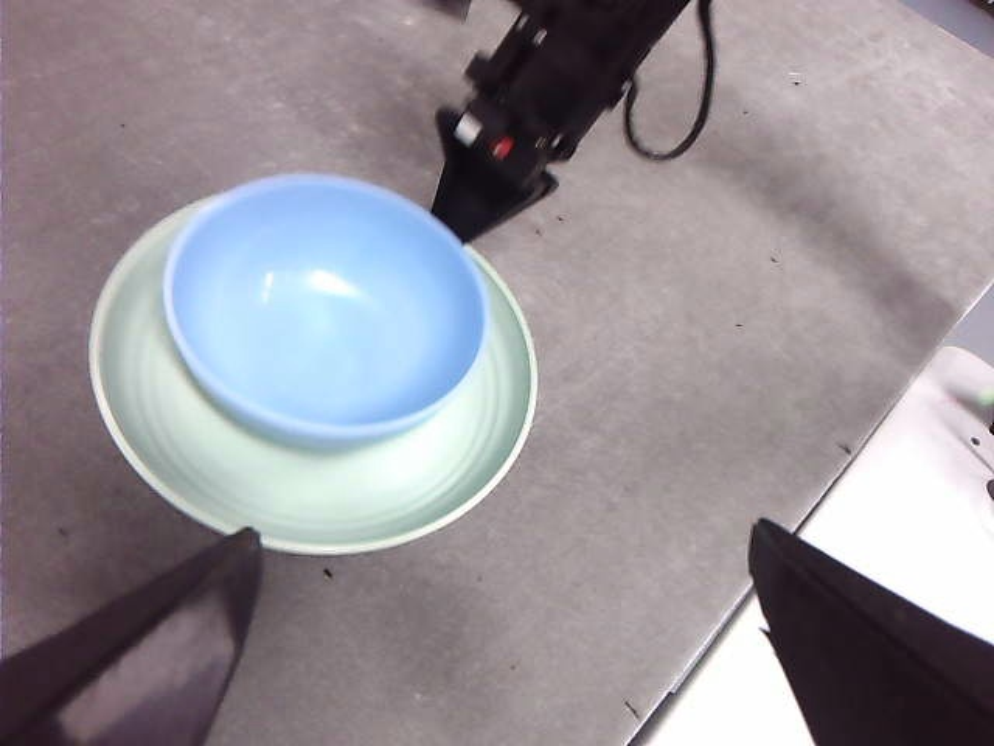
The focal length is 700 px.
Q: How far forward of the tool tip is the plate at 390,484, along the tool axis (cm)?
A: 16.0 centimeters
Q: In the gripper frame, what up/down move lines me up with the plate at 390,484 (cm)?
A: 7.8 centimeters down
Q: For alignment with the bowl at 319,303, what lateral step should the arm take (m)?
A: 0.088 meters left
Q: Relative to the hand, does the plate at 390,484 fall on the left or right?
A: Left
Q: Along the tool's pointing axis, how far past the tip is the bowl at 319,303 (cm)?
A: 20.9 centimeters
